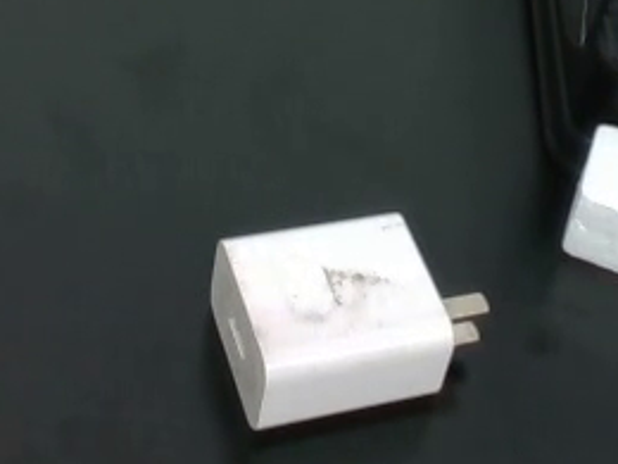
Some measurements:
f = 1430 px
The charger at [333, 317] is approximately 2.4 in in width.
